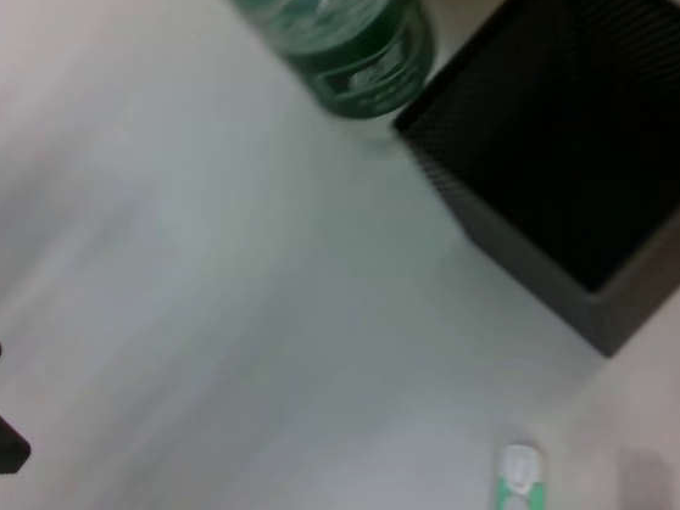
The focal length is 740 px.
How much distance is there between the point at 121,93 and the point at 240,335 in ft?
0.488

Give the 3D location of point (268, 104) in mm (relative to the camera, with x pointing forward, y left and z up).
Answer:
(345, 33, 70)

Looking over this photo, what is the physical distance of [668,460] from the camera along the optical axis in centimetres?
24.5

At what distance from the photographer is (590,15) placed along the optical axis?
220 millimetres

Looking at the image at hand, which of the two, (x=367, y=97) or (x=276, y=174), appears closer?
(x=367, y=97)

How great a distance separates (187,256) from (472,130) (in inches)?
6.14

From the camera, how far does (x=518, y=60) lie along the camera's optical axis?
0.736ft

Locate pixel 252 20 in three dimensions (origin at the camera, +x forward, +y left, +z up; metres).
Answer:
(0.247, 0.029, 0.078)

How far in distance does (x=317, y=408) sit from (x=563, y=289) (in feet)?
0.423

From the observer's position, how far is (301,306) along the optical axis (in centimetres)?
30.9

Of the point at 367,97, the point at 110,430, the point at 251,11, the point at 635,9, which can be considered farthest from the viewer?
the point at 110,430

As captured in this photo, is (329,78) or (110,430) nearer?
(329,78)

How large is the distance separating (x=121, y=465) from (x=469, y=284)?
0.166 meters

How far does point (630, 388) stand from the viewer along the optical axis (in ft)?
0.839

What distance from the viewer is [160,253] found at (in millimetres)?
341

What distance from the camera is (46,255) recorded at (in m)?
0.363

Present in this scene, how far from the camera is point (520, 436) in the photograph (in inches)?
10.39

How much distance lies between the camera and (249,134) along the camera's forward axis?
344 mm

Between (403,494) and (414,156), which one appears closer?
(414,156)

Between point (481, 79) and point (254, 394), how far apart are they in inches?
6.29

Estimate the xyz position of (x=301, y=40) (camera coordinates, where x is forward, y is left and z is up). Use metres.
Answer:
(0.246, 0.013, 0.071)

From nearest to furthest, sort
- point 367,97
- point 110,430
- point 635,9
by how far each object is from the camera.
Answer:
point 635,9, point 367,97, point 110,430

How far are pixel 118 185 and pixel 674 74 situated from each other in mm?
252
